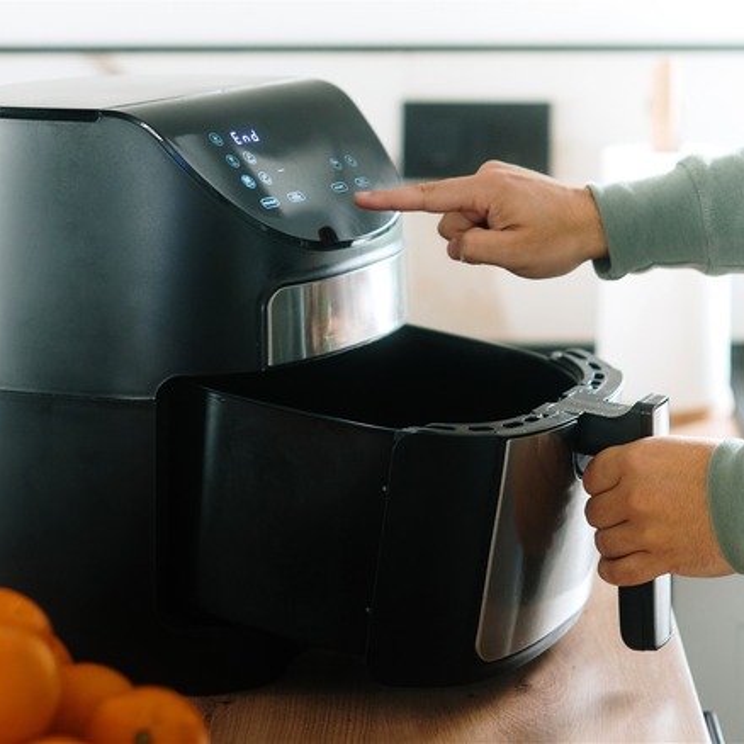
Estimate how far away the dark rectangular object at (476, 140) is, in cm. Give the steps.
Edges: (401, 140), (551, 140)
True span ≈ 15.9 cm
Apparent span = 551 − 401 = 150 px
Focal length ≈ 1520 px
Distance from the camera = focal length × true span ÷ apparent span = 1520 × 15.9 ÷ 150 = 161.1 cm
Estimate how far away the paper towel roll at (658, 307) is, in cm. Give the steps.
Edges: (677, 150), (677, 417)
True span ≈ 25.7 cm
Apparent span = 417 − 150 = 267 px
Distance from the camera = focal length × true span ÷ apparent span = 1520 × 25.7 ÷ 267 = 146.3 cm
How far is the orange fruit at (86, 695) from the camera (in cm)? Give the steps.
Edges: (98, 663), (81, 737)
True span ≈ 3.3 cm
Apparent span = √((98 − 81)² + (737 − 663)²) = 76 px
Distance from the camera = focal length × true span ÷ apparent span = 1520 × 3.3 ÷ 76 = 66.0 cm
